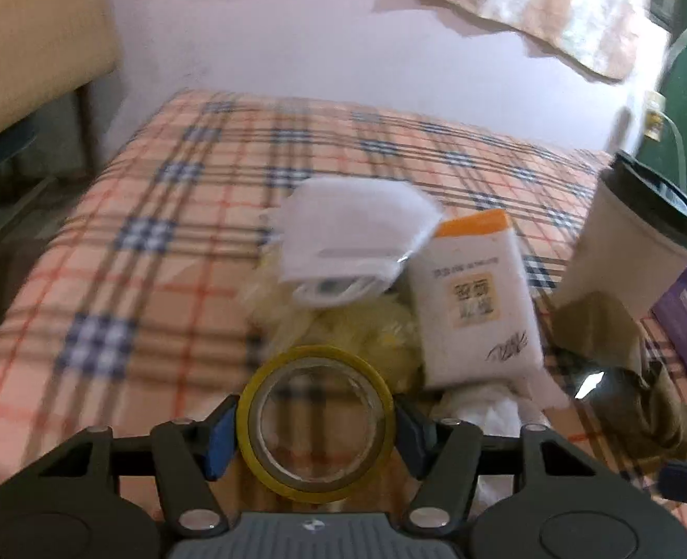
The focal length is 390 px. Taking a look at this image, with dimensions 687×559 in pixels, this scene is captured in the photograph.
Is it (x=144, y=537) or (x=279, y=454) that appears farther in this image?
(x=279, y=454)

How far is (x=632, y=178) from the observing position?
179 mm

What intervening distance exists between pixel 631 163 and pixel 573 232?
187 millimetres

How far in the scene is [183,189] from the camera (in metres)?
0.297

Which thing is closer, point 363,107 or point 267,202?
point 267,202

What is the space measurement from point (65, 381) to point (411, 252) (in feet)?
0.559

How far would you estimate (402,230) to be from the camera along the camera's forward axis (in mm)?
146

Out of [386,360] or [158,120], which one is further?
[158,120]

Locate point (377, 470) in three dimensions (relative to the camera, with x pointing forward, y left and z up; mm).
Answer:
(122, -13, -65)

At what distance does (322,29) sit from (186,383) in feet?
3.107

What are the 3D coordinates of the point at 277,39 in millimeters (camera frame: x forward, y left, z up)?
(840, 154, 610)

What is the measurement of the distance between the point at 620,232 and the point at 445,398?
0.484 ft

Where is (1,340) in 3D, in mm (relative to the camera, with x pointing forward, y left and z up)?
(156, 194, -29)

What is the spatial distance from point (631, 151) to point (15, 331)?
157.6 centimetres

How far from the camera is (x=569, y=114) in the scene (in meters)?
0.981

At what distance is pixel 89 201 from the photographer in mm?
266

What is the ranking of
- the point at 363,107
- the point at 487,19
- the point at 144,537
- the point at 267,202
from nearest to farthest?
the point at 144,537, the point at 267,202, the point at 363,107, the point at 487,19

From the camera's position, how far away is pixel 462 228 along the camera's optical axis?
177 millimetres

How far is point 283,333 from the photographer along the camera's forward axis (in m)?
0.178

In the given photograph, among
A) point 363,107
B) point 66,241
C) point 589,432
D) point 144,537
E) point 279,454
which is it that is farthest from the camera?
point 363,107

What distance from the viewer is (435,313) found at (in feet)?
0.565

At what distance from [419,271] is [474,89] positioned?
0.987 metres

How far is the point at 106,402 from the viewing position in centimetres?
15.1
